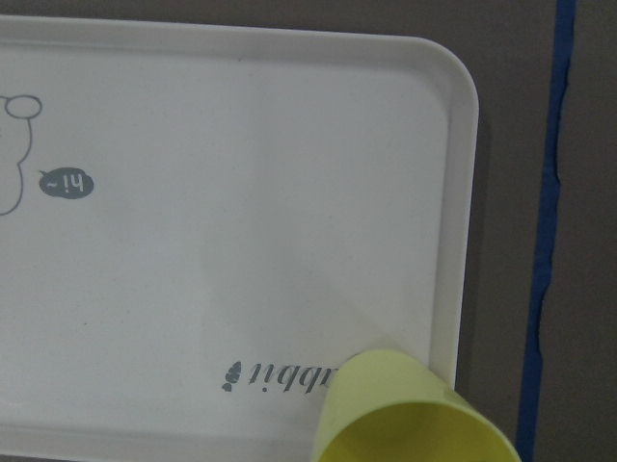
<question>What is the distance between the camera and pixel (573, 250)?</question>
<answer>0.230 m</answer>
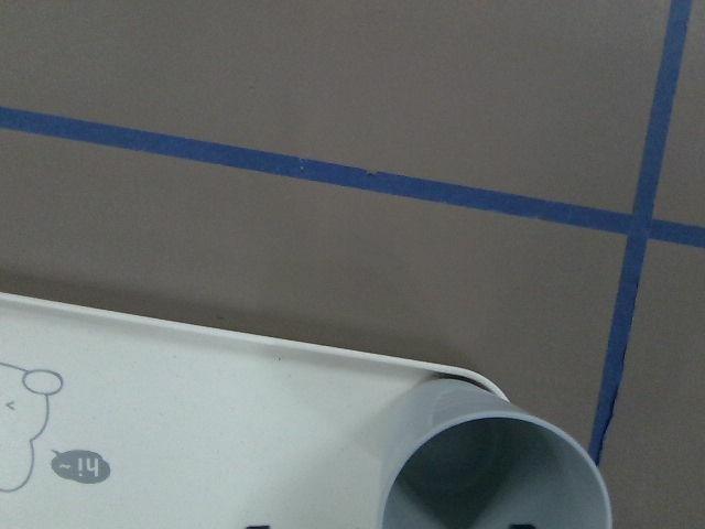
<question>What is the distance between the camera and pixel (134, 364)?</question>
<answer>0.245 m</answer>
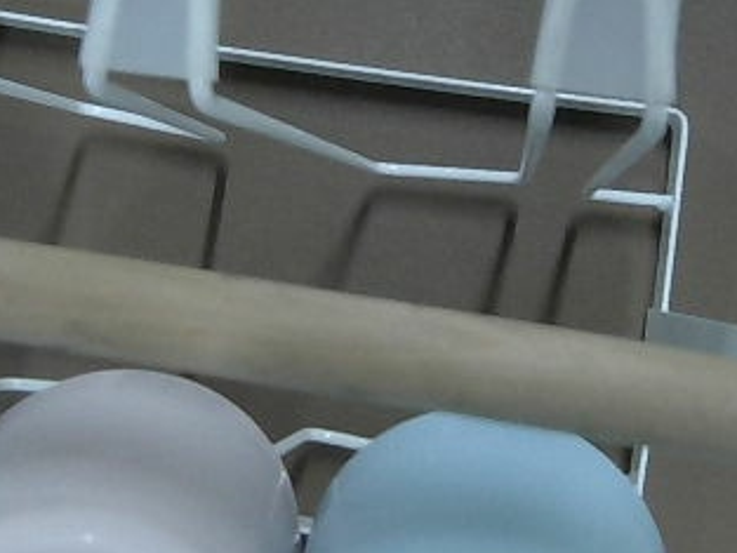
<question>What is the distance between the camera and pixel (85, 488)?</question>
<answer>0.171 m</answer>
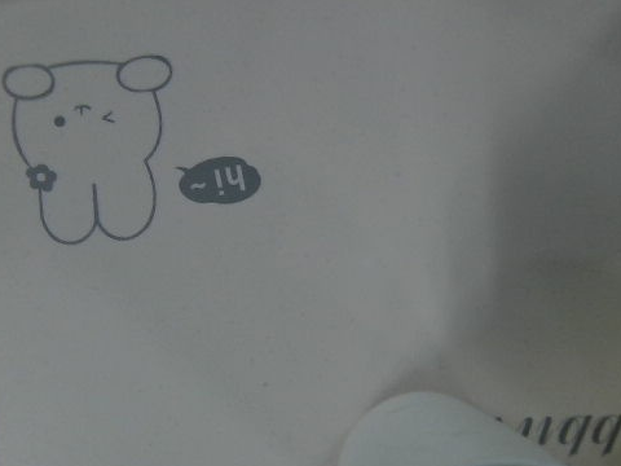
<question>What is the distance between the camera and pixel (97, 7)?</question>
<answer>0.207 m</answer>
